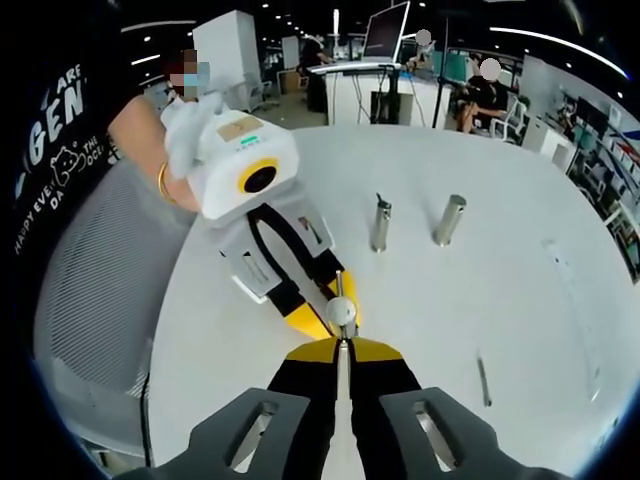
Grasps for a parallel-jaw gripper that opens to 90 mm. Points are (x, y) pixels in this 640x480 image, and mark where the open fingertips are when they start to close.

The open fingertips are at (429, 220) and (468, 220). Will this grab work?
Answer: Yes

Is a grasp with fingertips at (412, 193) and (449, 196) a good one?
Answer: No

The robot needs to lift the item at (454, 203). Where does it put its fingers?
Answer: [[434, 212], [465, 228]]

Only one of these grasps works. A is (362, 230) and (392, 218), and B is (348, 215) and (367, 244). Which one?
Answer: A

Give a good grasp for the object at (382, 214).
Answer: [[362, 227], [391, 218]]

